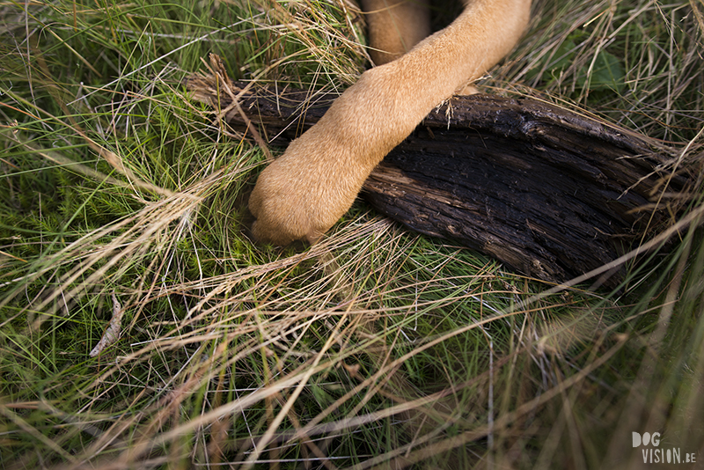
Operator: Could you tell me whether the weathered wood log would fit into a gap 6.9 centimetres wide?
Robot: no
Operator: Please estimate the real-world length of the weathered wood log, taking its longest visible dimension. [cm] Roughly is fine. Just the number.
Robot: 38
